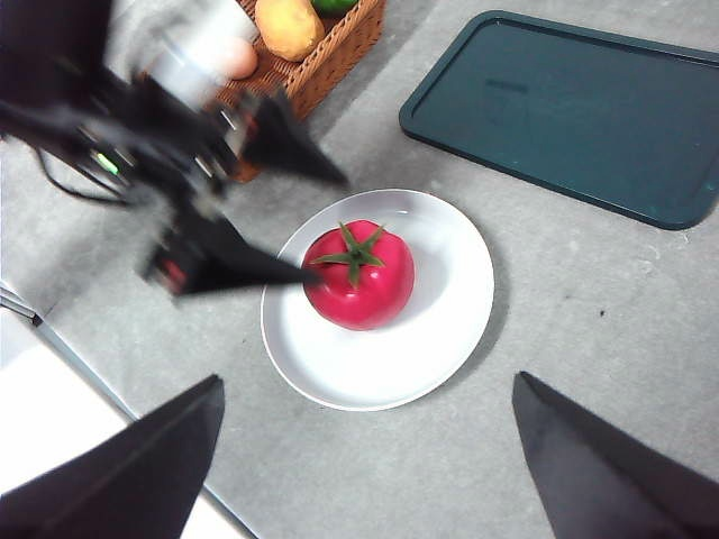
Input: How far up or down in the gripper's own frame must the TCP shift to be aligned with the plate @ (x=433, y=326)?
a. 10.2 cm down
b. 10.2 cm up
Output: a
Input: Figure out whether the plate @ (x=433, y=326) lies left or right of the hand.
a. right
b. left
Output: a
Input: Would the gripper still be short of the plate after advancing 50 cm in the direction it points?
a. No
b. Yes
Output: a
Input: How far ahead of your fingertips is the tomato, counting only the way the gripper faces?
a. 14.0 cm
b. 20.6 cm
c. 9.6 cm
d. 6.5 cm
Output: b
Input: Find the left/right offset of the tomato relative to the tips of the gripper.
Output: 0.6 cm left
